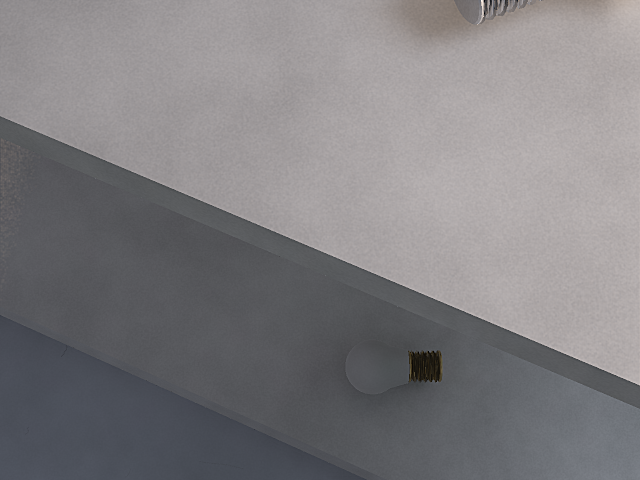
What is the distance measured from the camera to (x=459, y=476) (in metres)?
0.494

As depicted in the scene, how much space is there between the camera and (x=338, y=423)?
50.2cm

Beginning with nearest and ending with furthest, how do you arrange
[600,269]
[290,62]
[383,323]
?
[600,269] < [290,62] < [383,323]

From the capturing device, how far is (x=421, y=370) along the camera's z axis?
497 mm

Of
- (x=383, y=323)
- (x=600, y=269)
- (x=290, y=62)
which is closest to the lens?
(x=600, y=269)

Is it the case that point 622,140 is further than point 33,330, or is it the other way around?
point 33,330

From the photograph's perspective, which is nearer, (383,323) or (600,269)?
(600,269)

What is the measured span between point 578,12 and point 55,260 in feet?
0.920

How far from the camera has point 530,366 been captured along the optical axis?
0.514m

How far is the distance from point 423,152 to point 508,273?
41mm

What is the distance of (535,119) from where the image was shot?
0.325m

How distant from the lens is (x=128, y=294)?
52.4 cm

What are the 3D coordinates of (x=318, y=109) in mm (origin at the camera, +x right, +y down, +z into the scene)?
(0, -36, 325)

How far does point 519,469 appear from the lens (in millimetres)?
496

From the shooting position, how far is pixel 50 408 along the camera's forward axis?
51.9cm

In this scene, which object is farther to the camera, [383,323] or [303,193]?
[383,323]

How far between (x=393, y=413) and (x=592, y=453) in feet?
0.280

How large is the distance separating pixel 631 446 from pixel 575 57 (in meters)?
0.226

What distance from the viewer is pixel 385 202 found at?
0.314 m

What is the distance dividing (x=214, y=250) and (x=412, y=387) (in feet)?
0.354

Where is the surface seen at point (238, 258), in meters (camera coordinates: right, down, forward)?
(-0.037, 0.008, 0.532)

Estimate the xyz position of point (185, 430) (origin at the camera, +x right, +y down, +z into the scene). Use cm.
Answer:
(-5.9, 8.3, 51.6)

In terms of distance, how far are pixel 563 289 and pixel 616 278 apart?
0.014 m
